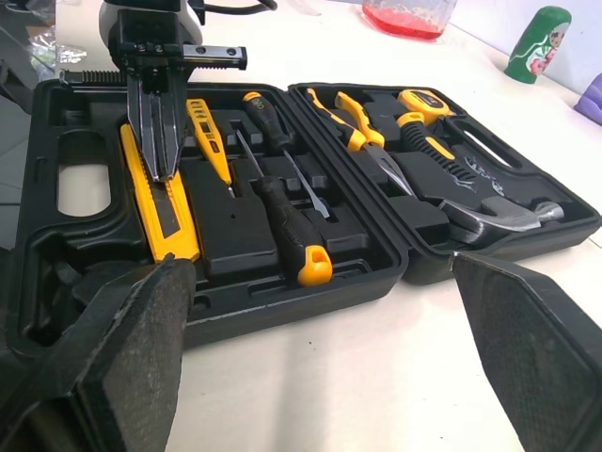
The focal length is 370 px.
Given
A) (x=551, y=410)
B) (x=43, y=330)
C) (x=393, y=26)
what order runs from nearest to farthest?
1. (x=551, y=410)
2. (x=43, y=330)
3. (x=393, y=26)

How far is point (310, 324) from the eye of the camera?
18.9 cm

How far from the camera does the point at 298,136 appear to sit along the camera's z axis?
289mm

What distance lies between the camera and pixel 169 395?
0.076 m

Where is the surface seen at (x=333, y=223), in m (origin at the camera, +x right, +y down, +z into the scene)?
(0.021, -0.002, 0.226)

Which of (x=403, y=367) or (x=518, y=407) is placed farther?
(x=403, y=367)

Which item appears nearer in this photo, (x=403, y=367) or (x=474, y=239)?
(x=403, y=367)

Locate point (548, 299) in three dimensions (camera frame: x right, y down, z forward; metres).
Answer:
(0.046, 0.013, 0.066)

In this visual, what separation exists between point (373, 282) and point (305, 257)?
38 millimetres

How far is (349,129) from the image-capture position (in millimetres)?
301

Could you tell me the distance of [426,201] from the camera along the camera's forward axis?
10.29 inches

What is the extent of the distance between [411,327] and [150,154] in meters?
0.178

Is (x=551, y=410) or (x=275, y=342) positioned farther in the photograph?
(x=275, y=342)

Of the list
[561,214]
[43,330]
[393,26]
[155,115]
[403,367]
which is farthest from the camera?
[393,26]

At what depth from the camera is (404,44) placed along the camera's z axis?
2.048 feet

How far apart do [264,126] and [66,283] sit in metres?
0.176

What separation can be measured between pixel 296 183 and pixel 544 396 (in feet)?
0.655

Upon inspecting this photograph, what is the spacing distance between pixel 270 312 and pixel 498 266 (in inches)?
4.39

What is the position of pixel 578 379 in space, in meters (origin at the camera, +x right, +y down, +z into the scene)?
(0.044, 0.024, 0.056)

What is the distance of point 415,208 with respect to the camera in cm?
24.5

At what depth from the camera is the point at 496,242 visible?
0.232 meters

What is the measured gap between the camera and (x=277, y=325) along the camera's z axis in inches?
7.22

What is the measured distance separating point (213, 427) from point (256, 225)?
0.104m
